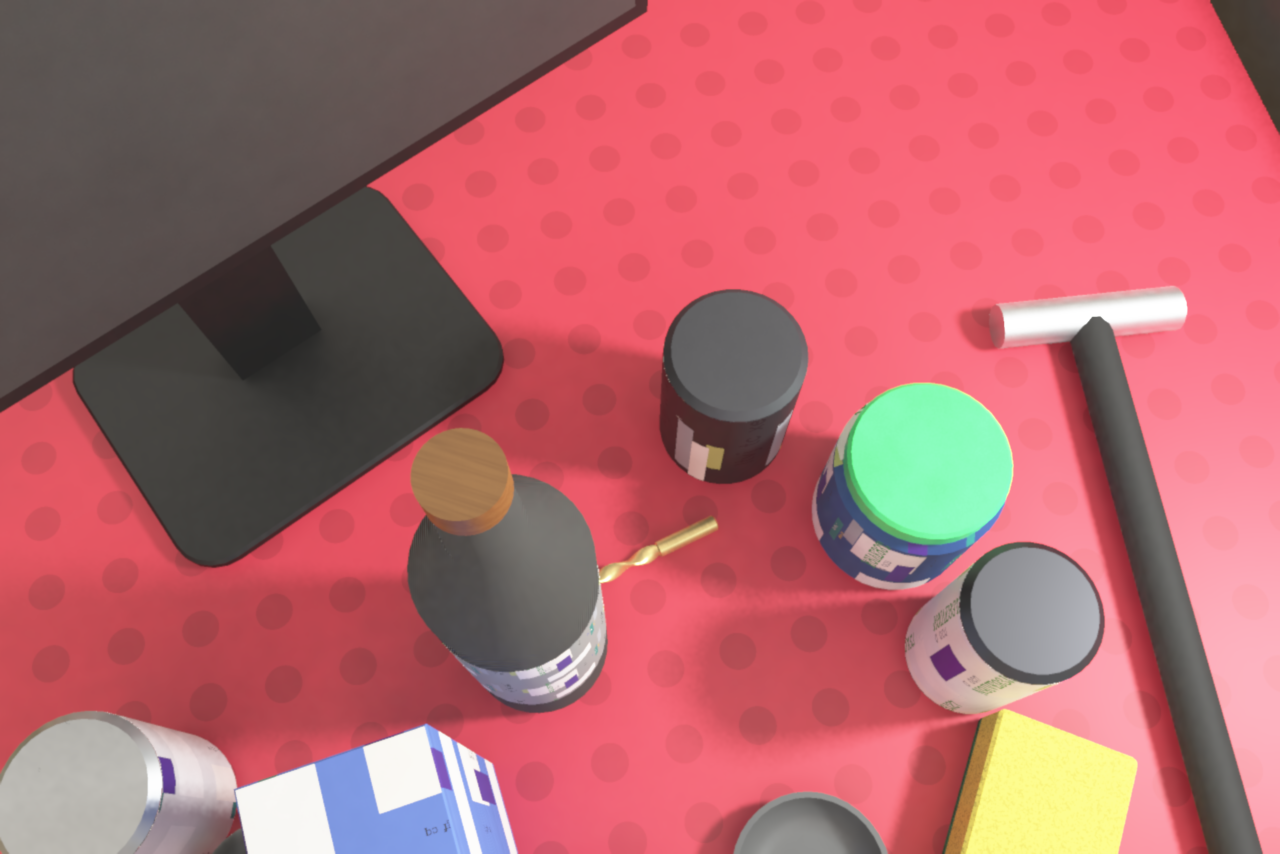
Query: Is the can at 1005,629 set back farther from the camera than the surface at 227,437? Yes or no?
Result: No
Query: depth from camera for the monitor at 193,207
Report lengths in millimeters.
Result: About 516 millimeters
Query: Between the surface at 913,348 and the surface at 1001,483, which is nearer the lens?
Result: The surface at 1001,483
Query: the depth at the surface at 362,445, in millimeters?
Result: About 660 millimeters
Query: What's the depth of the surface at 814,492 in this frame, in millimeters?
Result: About 649 millimeters
